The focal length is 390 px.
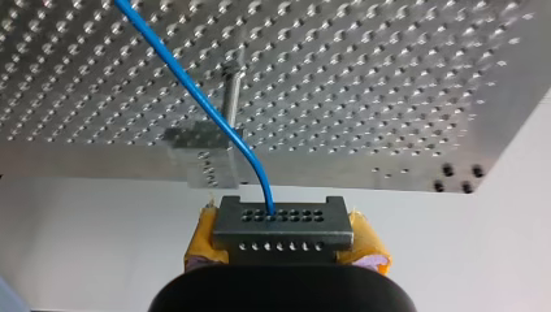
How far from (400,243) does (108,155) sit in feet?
2.249

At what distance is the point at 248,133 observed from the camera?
375mm

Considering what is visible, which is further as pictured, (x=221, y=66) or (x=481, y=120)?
(x=481, y=120)

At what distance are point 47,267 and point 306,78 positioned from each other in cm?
79.6

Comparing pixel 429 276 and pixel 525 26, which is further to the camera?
pixel 429 276

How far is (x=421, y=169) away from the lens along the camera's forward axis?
0.409 meters

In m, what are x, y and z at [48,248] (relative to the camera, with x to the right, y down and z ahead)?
(-0.507, 0.182, 0.872)

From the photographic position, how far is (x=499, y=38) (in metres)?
0.280

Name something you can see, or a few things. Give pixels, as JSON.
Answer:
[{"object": "dark grey rectangular metal connector", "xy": [282, 225]}]

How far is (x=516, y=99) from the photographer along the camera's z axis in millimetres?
326

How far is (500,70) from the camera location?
0.302 metres

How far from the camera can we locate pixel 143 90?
13.36 inches

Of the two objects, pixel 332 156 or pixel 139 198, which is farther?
pixel 139 198

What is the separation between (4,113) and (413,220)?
818 millimetres

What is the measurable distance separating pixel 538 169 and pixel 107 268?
1075mm

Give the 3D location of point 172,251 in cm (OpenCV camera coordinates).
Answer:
(-23.0, 18.6, 86.0)

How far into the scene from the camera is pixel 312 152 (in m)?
0.393

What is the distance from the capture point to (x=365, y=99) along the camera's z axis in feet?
1.090
